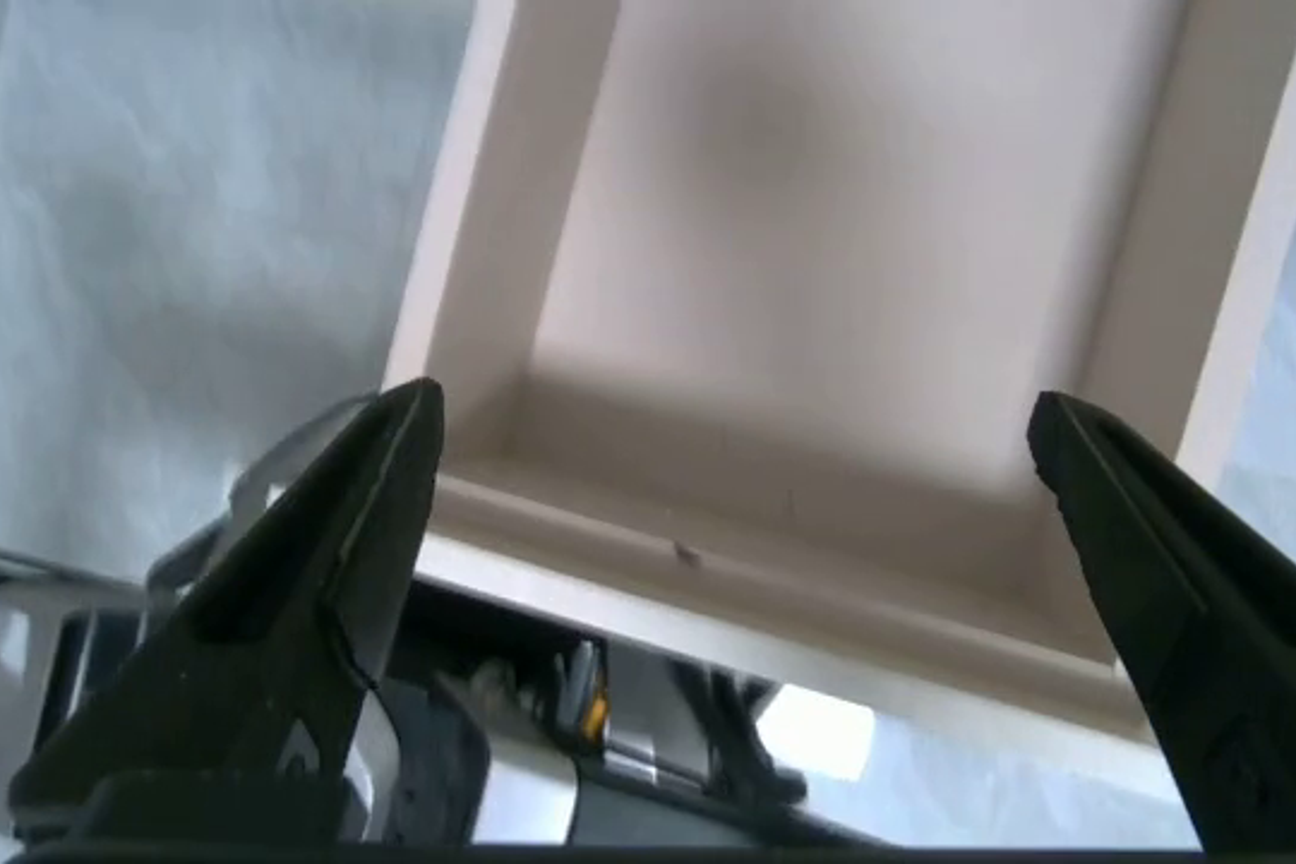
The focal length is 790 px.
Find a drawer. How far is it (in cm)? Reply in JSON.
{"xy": [836, 219], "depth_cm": 48.5}
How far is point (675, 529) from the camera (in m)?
0.422
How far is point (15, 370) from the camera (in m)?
0.983
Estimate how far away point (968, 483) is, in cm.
46.9
